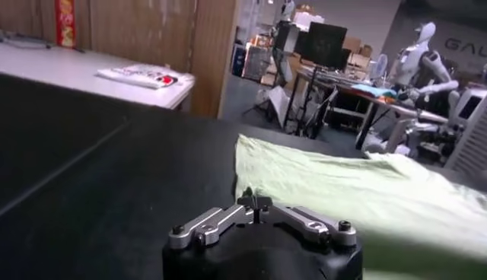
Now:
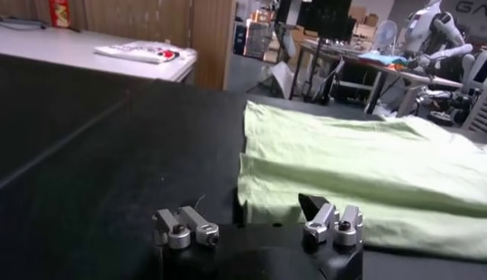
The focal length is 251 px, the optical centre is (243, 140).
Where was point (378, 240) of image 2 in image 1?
out of view
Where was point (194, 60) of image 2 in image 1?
[191, 86]
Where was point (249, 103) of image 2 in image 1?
[241, 136]
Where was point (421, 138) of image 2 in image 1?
[402, 176]
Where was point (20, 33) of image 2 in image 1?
[26, 52]
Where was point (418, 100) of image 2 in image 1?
[407, 131]
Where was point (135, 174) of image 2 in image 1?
[125, 206]
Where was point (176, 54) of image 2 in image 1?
[175, 79]
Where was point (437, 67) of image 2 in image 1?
[426, 100]
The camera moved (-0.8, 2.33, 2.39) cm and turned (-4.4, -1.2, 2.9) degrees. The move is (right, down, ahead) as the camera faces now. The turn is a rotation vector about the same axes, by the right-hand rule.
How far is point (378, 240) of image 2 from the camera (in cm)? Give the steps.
Match in image 1: out of view, so can't triangulate
Depth by eye ≈ 23.8 cm
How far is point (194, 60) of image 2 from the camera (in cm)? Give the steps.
Match in image 1: (191, 86)
Lens distortion: small
With the camera's turn undone = (191, 86) rotated by (4.4, 1.2, -2.9) degrees = (192, 68)
Shift in y = 68 - 60 = 8 px, too small to triangulate
Depth by eye ≈ 97.0 cm
